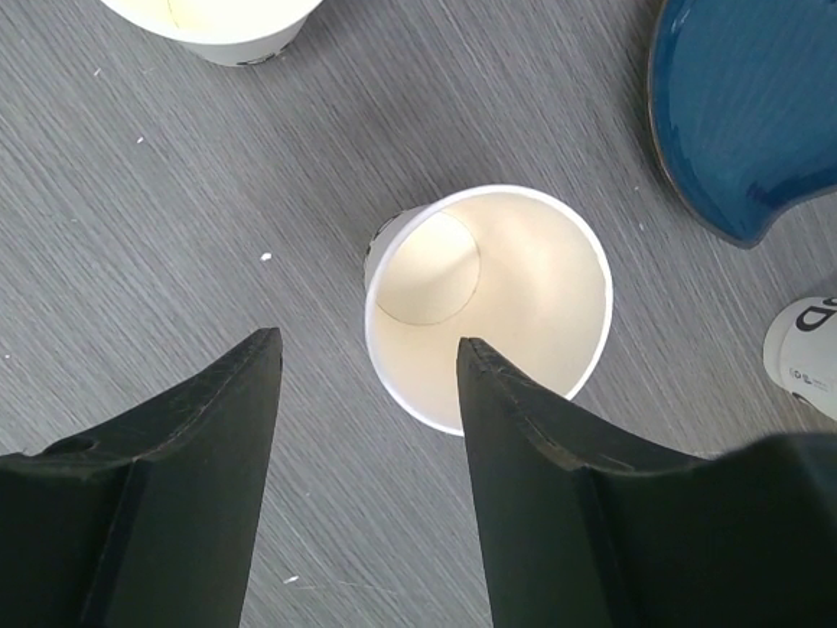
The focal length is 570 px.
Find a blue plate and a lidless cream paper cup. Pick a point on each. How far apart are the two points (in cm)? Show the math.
Blue plate: at (751, 80), depth ≈ 29.6 cm
Lidless cream paper cup: at (491, 303), depth ≈ 28.1 cm
Offset in the image plane ≈ 18.4 cm
Depth offset = 29.6 − 28.1 = 1.5 cm
Straight-line distance = √(offset in the image plane² + depth offset²) = √(18.4² + 1.5²) = 18.5 cm
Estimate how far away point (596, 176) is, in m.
0.30
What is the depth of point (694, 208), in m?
0.28
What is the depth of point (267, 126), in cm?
27.5
